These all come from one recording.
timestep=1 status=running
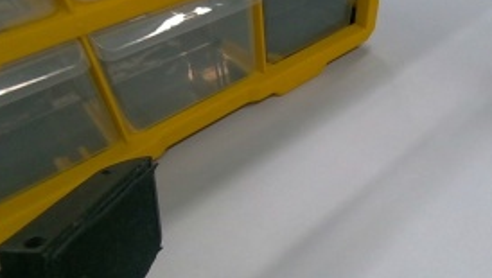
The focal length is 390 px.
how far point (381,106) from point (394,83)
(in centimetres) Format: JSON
{"answer_cm": 3.7}
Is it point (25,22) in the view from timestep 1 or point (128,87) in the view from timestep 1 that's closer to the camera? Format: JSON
{"answer": "point (25,22) in the view from timestep 1"}
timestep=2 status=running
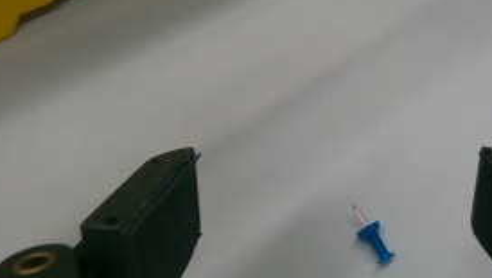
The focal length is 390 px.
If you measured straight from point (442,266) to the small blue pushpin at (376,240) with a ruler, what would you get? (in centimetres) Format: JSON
{"answer_cm": 2.4}
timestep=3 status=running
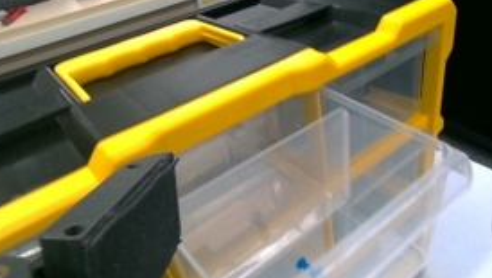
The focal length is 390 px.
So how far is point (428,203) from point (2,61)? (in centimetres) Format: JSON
{"answer_cm": 135.6}
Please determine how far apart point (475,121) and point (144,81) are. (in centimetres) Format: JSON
{"answer_cm": 133.3}
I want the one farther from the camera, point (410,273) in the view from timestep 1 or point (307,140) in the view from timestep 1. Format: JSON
{"answer": "point (307,140) in the view from timestep 1"}
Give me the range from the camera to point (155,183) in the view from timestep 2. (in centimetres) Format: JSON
{"answer_cm": 8.1}
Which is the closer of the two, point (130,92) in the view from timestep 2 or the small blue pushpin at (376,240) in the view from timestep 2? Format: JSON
{"answer": "small blue pushpin at (376,240) in the view from timestep 2"}
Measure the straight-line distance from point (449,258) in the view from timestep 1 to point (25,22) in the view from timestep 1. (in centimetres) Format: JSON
{"answer_cm": 26.3}
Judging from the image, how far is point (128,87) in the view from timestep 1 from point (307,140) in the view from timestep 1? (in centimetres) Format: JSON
{"answer_cm": 13.4}
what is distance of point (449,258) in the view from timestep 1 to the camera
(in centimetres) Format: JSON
{"answer_cm": 21.9}
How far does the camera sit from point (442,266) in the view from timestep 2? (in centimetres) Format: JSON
{"answer_cm": 12.6}
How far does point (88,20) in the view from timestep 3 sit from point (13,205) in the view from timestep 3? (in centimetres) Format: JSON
{"answer_cm": 125.6}
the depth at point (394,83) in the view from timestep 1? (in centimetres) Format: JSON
{"answer_cm": 34.4}
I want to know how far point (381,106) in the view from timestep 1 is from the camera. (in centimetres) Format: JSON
{"answer_cm": 32.3}
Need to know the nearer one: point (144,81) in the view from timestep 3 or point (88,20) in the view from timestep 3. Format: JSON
{"answer": "point (144,81) in the view from timestep 3"}
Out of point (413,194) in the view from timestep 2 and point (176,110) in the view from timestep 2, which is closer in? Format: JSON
{"answer": "point (413,194) in the view from timestep 2"}
